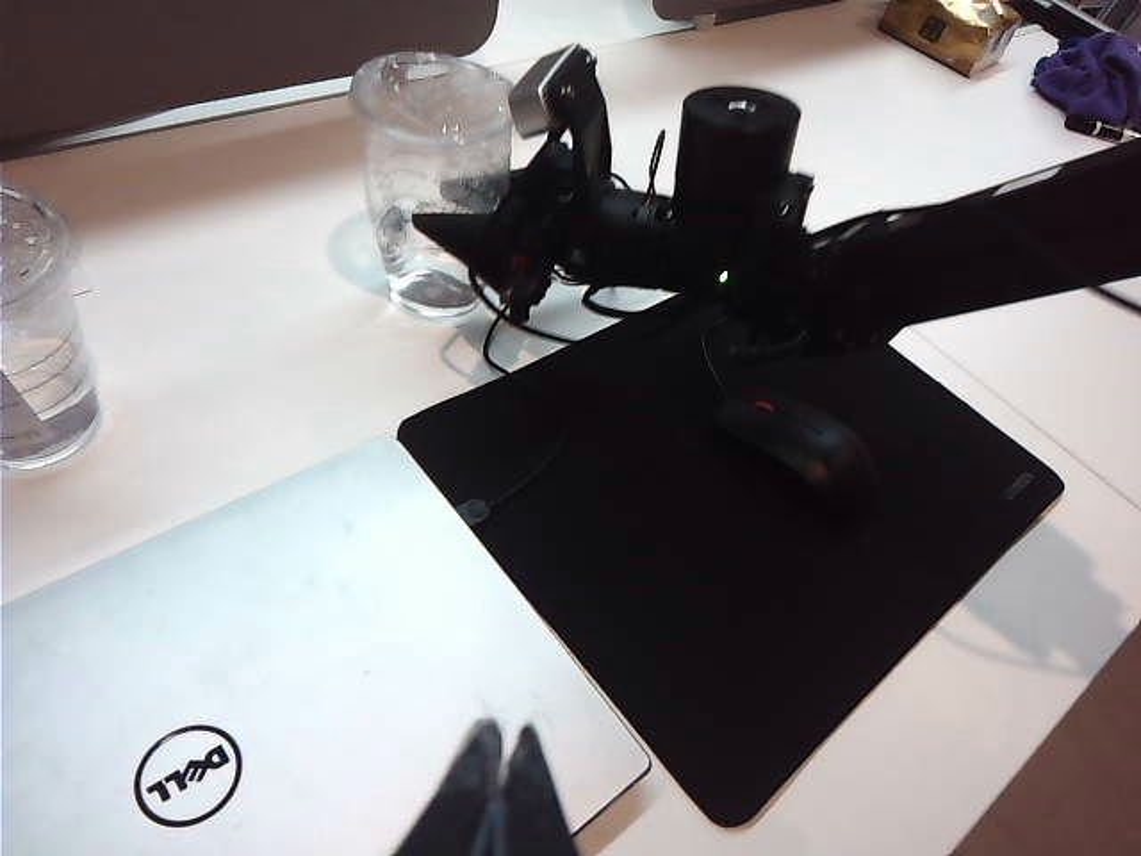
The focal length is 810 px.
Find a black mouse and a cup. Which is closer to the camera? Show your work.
Black mouse: at (787, 428), depth ~ 51.3 cm
Cup: at (434, 107), depth ~ 44.7 cm
Compare the depths: 44.7 < 51.3
Closer to the camera: cup
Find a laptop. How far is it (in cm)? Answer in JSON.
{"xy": [268, 678], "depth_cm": 36.7}
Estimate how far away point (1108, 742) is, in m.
0.45
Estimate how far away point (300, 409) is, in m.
0.49
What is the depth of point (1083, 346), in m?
0.68
